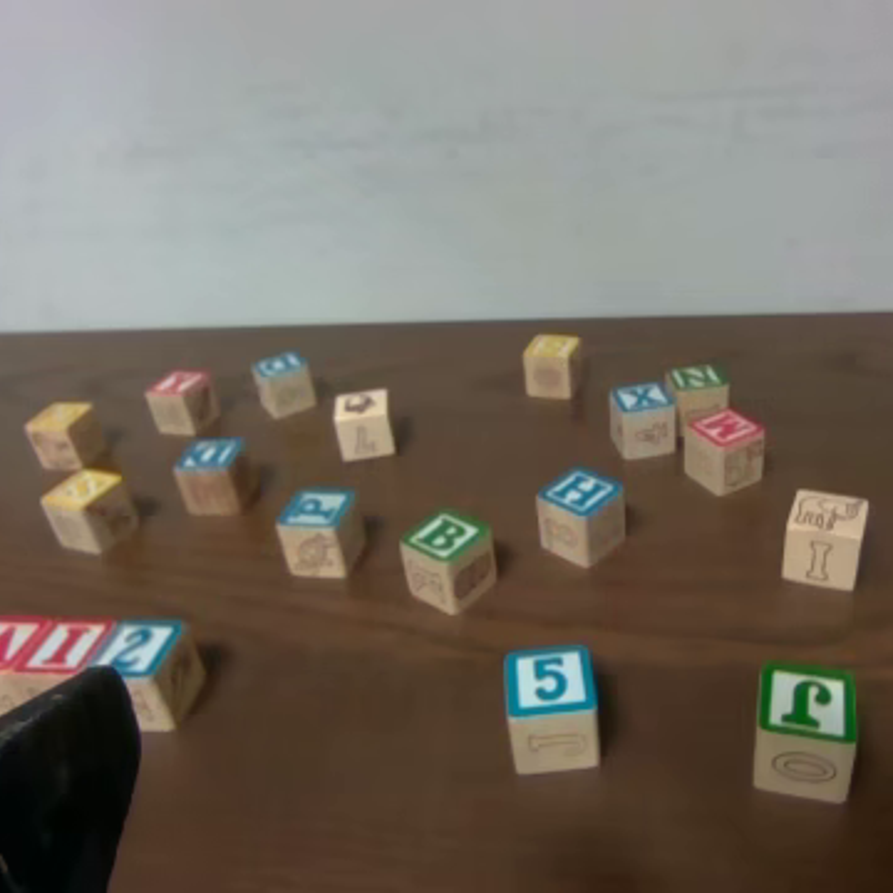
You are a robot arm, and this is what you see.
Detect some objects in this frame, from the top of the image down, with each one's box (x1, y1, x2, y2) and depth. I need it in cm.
1. wooden alphabet block: [523, 335, 583, 399], 50.5 cm
2. wooden alphabet block: [253, 352, 318, 419], 51.7 cm
3. wooden alphabet block: [667, 365, 729, 437], 44.8 cm
4. wooden alphabet block: [146, 370, 221, 437], 50.4 cm
5. wooden alphabet block: [610, 382, 677, 459], 43.5 cm
6. wooden alphabet block: [335, 389, 394, 461], 45.7 cm
7. wooden alphabet block: [25, 402, 109, 471], 47.9 cm
8. wooden alphabet block: [685, 409, 766, 496], 39.6 cm
9. wooden alphabet block: [174, 439, 258, 516], 42.2 cm
10. wooden alphabet block: [536, 469, 625, 568], 36.1 cm
11. wooden alphabet block: [42, 469, 139, 553], 40.6 cm
12. wooden alphabet block: [275, 489, 365, 578], 36.9 cm
13. wooden alphabet block: [781, 491, 868, 590], 33.6 cm
14. wooden alphabet block: [402, 511, 496, 615], 34.0 cm
15. wooden alphabet block: [92, 620, 206, 732], 30.4 cm
16. wooden alphabet block: [504, 645, 600, 774], 27.4 cm
17. wooden alphabet block: [754, 662, 858, 804], 25.1 cm

